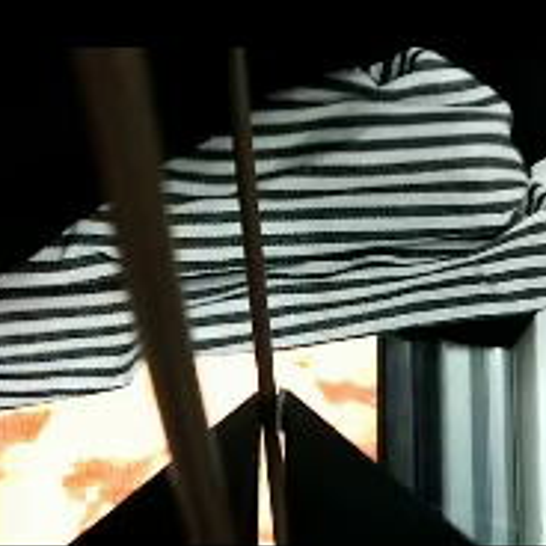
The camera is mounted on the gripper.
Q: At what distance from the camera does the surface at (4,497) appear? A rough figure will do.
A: 26 centimetres
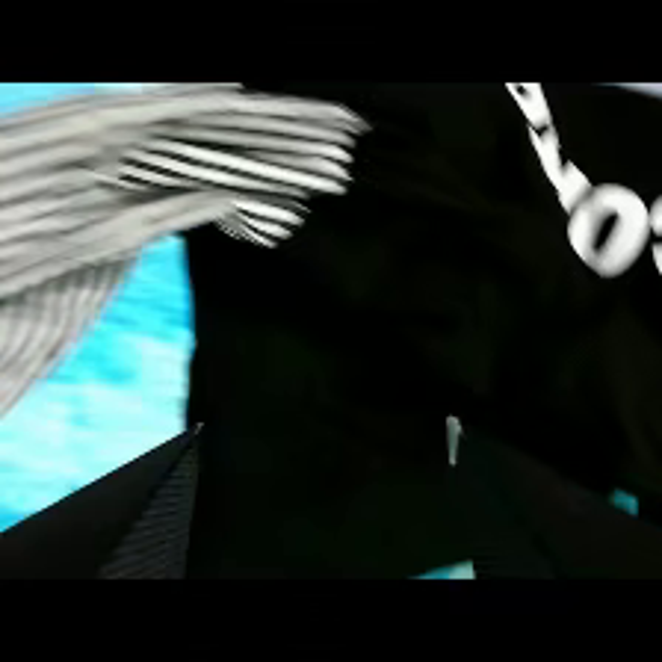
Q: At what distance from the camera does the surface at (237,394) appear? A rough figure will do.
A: 36 centimetres
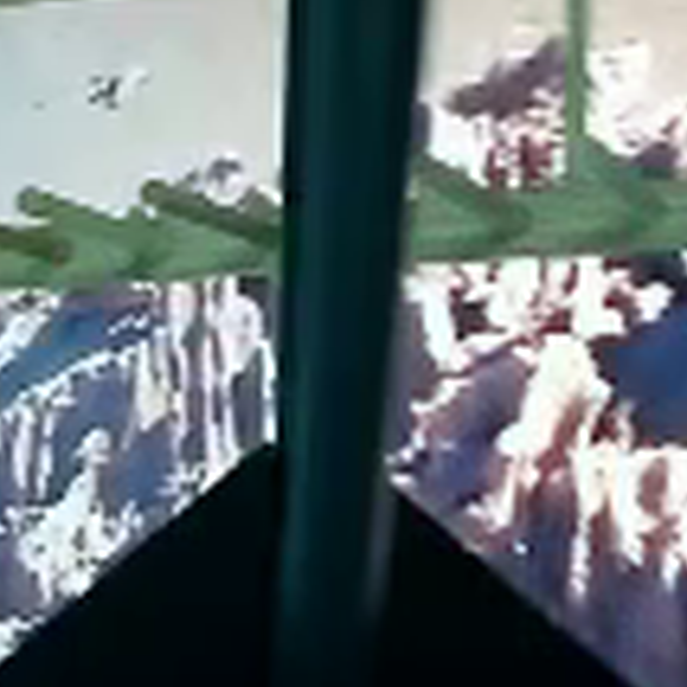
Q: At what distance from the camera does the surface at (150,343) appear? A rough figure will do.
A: 49 centimetres
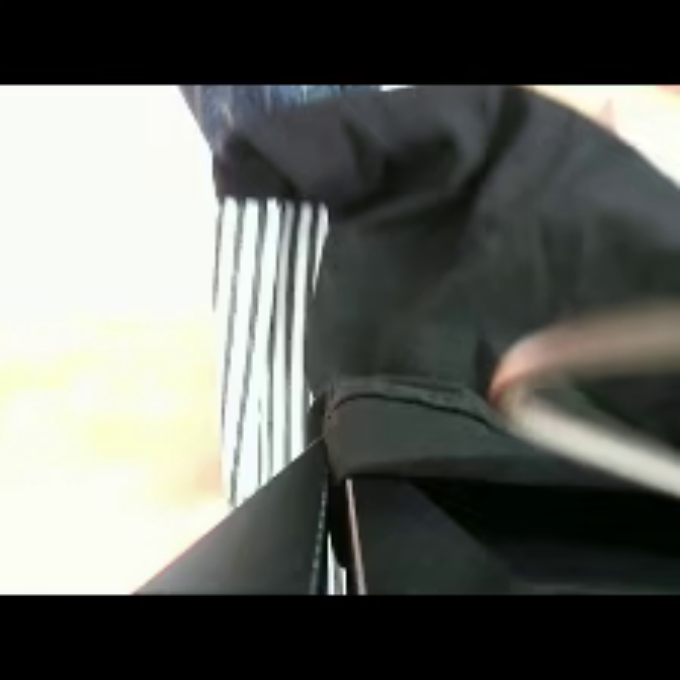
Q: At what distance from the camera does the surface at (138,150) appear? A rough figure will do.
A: 29 centimetres
